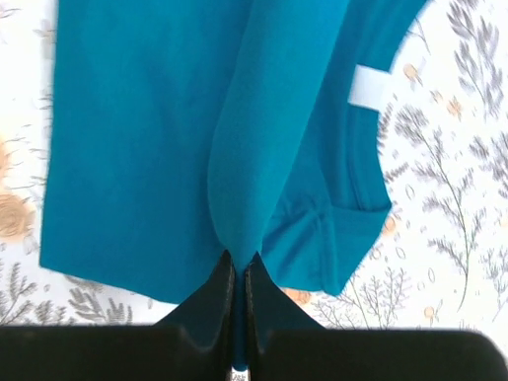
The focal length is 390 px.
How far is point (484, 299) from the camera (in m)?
0.30
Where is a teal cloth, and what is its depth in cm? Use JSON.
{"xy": [260, 53], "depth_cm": 17.4}
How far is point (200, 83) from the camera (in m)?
0.24
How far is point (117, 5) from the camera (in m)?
0.23
